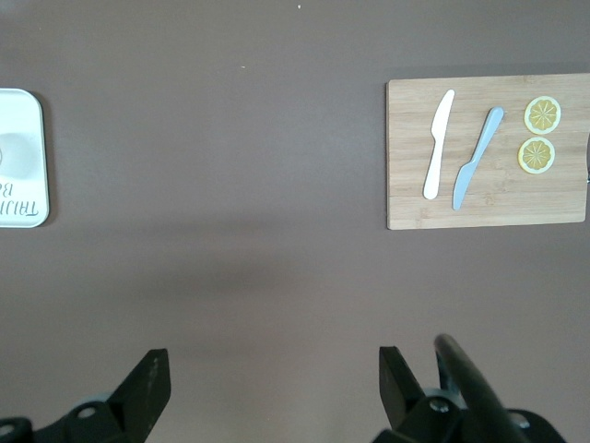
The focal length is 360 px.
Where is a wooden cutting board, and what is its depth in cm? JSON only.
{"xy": [504, 196], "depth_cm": 58.5}
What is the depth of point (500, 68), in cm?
56.9
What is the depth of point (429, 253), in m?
0.61
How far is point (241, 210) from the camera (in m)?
0.59
